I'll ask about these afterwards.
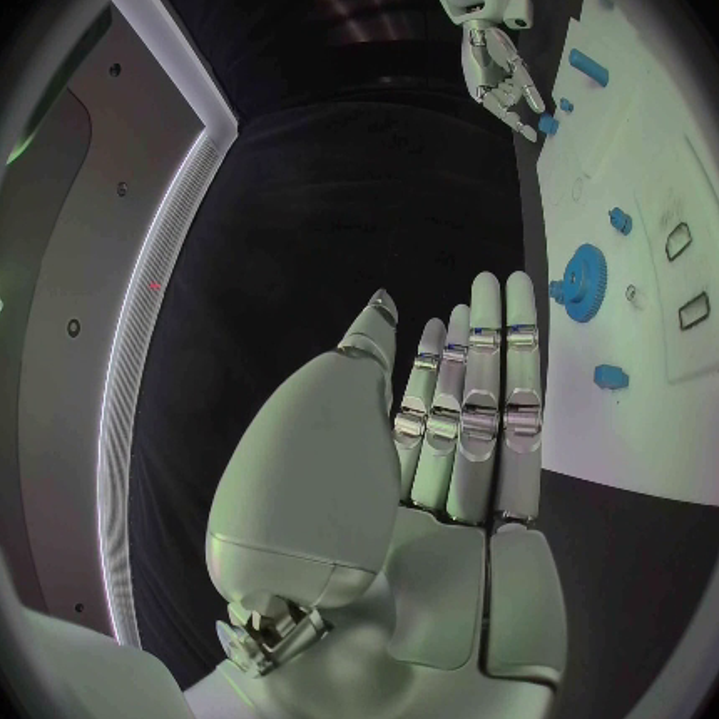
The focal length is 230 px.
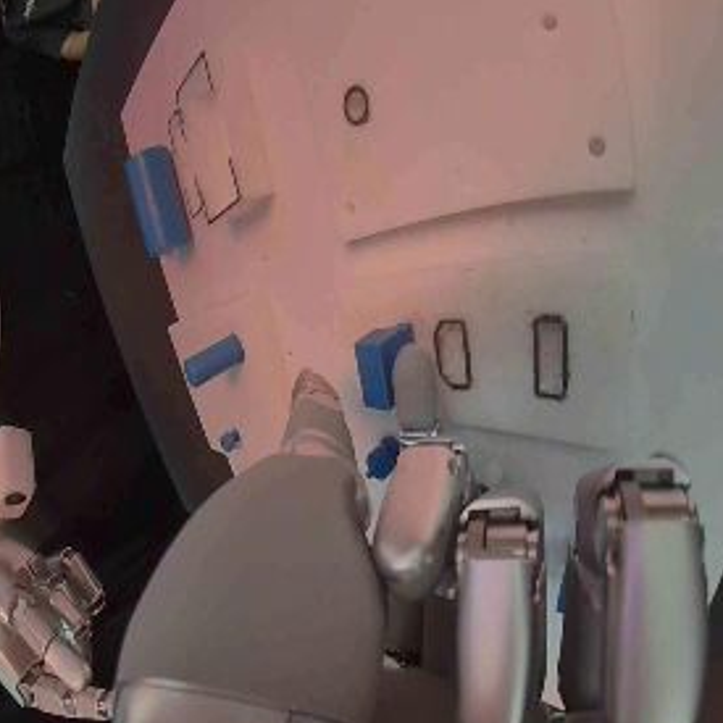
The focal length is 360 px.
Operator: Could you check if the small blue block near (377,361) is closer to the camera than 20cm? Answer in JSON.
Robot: {"result": true}
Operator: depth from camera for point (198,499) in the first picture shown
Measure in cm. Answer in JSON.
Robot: {"result_cm": 71.0}
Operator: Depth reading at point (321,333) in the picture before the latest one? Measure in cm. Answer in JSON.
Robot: {"result_cm": 67.1}
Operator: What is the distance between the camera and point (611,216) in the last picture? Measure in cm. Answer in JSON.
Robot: {"result_cm": 9.2}
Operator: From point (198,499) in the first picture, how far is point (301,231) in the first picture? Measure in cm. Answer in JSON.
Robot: {"result_cm": 92.7}
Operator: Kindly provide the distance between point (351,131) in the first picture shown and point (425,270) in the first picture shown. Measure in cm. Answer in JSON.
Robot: {"result_cm": 68.9}
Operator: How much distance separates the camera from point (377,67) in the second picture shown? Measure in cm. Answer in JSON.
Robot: {"result_cm": 11.9}
